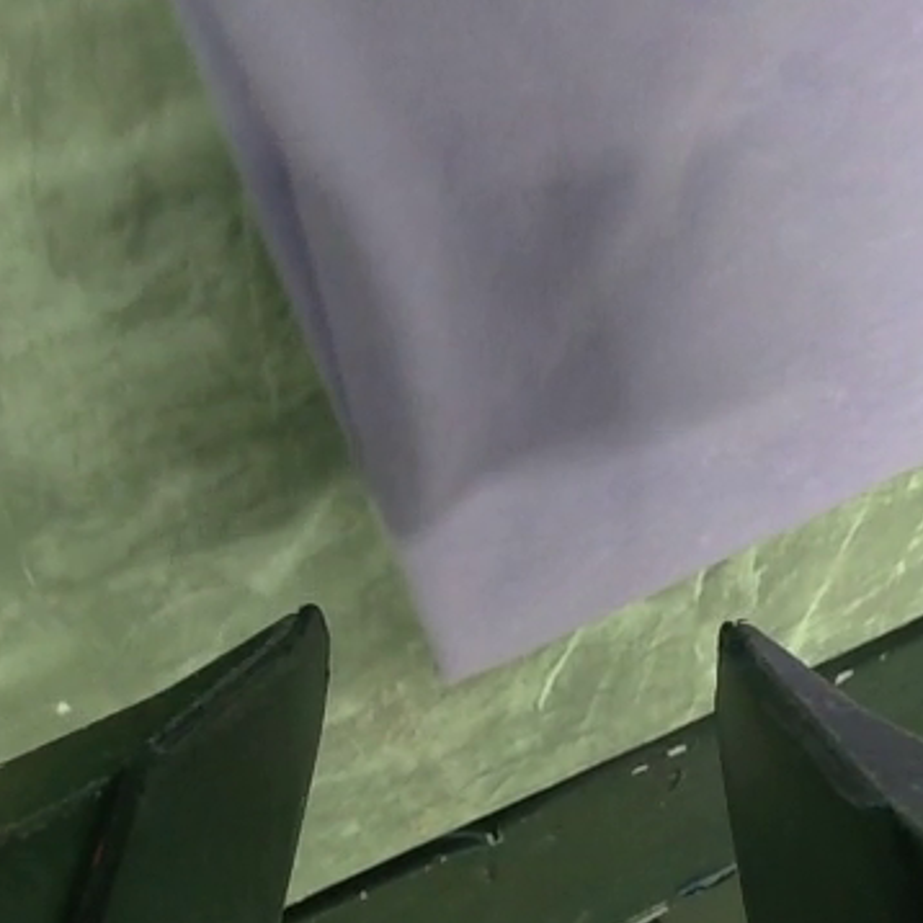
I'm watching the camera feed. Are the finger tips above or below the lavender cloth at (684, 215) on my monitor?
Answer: In the image, the finger tips are below the lavender cloth at (684, 215).
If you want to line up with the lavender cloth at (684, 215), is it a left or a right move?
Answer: Easy: right.
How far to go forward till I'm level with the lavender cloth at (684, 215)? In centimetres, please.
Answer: Something like 6.7 cm.
